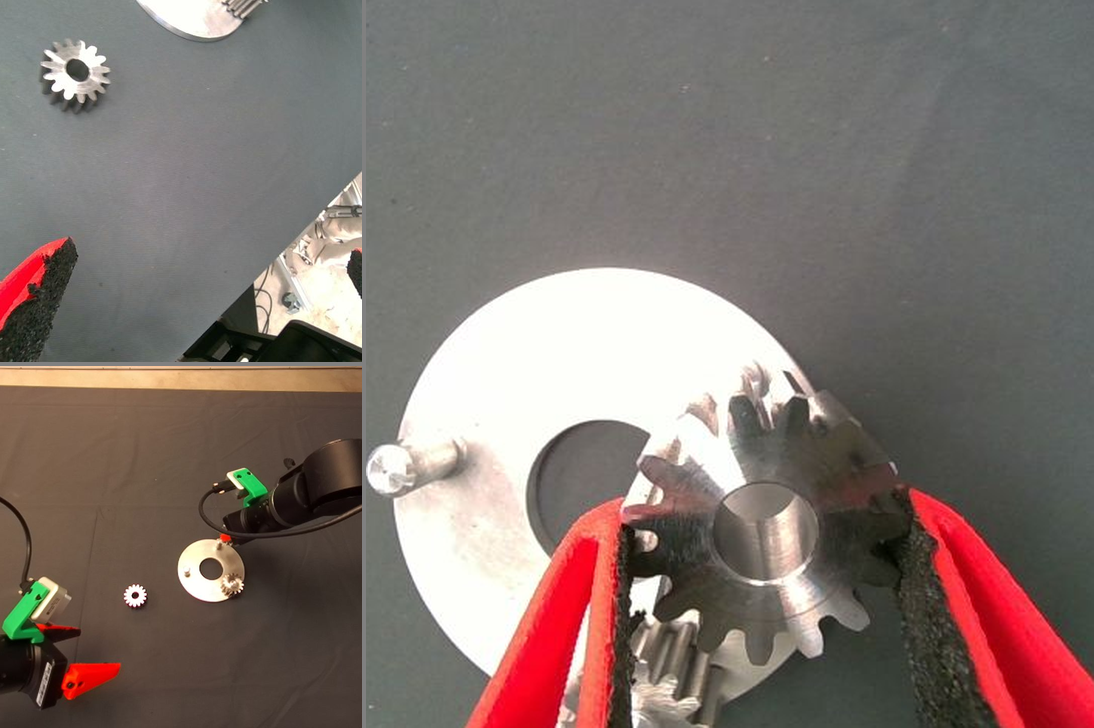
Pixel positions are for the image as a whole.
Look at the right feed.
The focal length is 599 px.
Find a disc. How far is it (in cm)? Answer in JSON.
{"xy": [489, 380], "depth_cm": 17.5}
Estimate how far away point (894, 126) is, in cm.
16.2
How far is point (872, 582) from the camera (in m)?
0.09
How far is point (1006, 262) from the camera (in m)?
0.16
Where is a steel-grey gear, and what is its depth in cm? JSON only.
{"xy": [773, 528], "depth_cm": 8.8}
